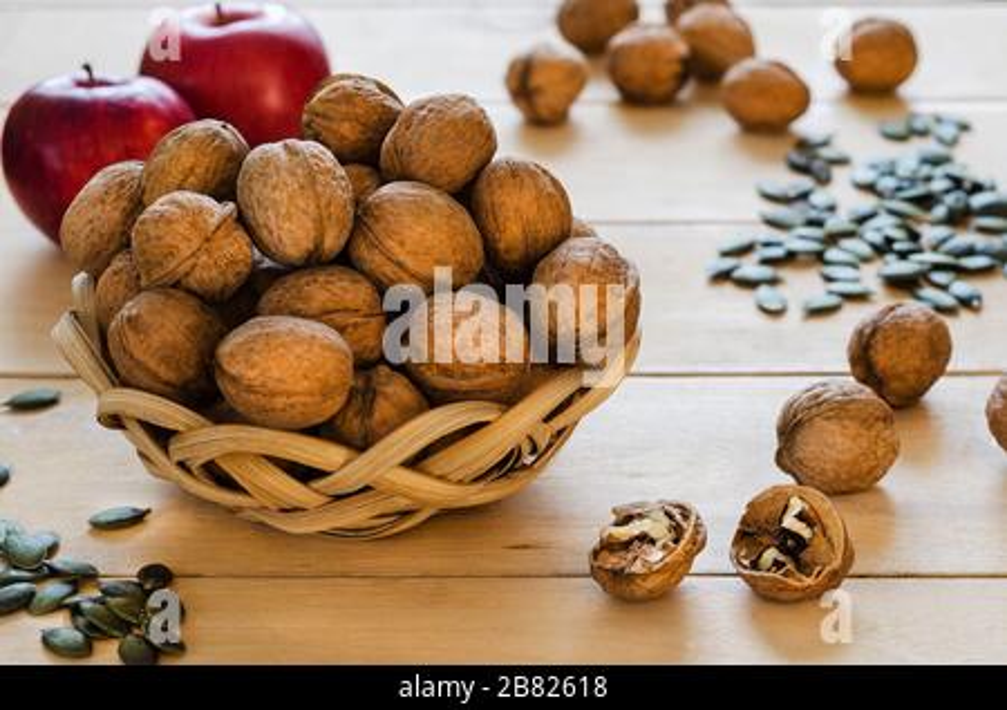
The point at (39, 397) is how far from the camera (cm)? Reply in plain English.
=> Along the camera's viewing axis, the point at (39, 397) is 88.5 cm out.
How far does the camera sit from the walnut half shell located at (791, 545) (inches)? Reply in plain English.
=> The z-distance from the camera to the walnut half shell located at (791, 545) is 31.0 in.
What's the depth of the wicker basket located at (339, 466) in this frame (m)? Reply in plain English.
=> The distance between the lens and the wicker basket located at (339, 466) is 0.762 m.
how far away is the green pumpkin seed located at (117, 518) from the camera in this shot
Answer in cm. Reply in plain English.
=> Along the camera's viewing axis, the green pumpkin seed located at (117, 518) is 81.5 cm out.
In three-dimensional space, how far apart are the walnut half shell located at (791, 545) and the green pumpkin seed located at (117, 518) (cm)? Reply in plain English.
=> Taking depth into account, the walnut half shell located at (791, 545) and the green pumpkin seed located at (117, 518) are 20.4 cm apart.
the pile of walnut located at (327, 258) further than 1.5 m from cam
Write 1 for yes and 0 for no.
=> 0
